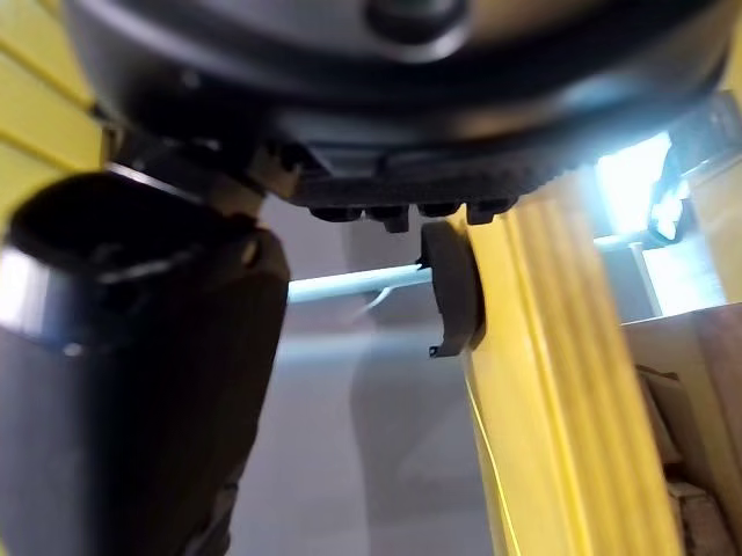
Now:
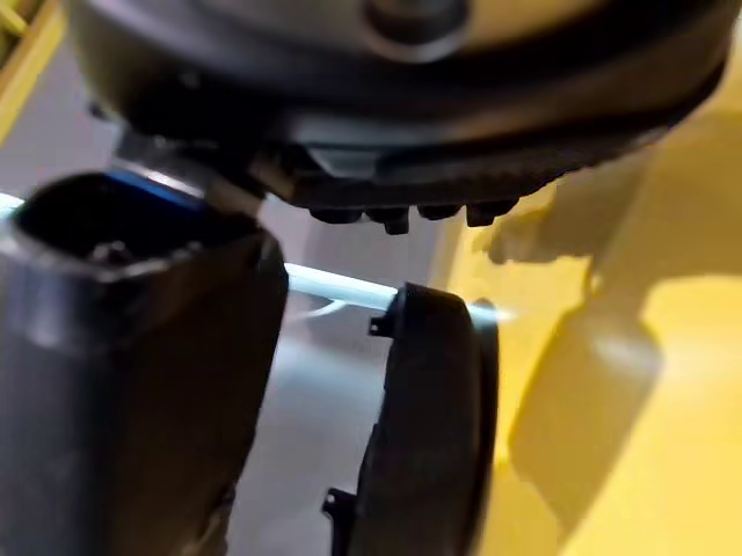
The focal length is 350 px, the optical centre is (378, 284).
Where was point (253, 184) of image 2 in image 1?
on the gripper
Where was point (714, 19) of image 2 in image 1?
on the gripper
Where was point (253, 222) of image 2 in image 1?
on the gripper
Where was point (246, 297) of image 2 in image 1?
on the gripper
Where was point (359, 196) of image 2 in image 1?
on the gripper
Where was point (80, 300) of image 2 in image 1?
on the gripper
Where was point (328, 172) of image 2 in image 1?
on the gripper
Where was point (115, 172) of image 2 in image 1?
on the gripper
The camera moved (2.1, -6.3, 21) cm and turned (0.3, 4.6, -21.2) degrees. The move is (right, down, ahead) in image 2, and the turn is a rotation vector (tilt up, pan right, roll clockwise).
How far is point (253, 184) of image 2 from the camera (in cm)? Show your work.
Match in image 1: it moves with the camera, so can't triangulate
Depth by eye ≈ 6.4 cm
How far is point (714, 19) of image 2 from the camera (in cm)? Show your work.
Match in image 1: it moves with the camera, so can't triangulate
Depth by eye ≈ 4.1 cm
